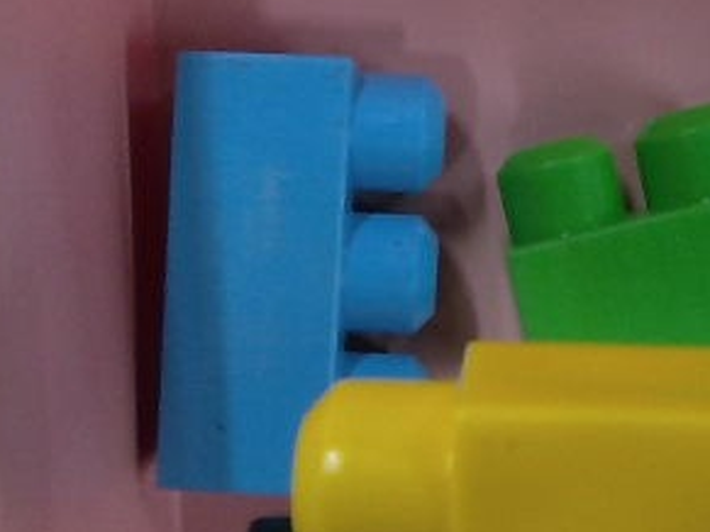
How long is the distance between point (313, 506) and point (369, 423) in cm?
1.2

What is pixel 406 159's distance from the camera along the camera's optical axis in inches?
9.76

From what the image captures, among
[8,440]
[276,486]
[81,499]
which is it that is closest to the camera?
[8,440]

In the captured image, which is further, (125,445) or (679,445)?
(125,445)

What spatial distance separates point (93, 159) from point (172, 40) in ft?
0.169

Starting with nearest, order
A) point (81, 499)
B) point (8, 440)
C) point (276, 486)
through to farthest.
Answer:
point (8, 440) → point (81, 499) → point (276, 486)

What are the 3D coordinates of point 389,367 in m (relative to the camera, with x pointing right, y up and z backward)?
(0.008, -0.023, -0.258)

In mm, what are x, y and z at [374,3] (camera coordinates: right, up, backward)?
(5, 64, -272)

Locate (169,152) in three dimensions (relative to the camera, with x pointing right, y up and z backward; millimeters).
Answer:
(-44, 27, -270)

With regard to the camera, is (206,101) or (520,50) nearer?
(206,101)

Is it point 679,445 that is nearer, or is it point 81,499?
point 679,445

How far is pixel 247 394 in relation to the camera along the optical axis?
0.251m

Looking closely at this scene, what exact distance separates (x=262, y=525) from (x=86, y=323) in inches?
3.58

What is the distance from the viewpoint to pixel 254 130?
245mm

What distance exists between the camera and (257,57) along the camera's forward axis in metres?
0.244

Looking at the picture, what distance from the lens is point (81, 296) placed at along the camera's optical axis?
23.0cm

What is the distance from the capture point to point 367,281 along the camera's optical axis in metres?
0.249

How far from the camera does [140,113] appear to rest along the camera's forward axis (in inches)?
10.40

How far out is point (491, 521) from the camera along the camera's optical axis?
5.06 inches

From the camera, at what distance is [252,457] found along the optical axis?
25.1 centimetres

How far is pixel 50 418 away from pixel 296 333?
5.7 cm

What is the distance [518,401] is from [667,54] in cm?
16.4
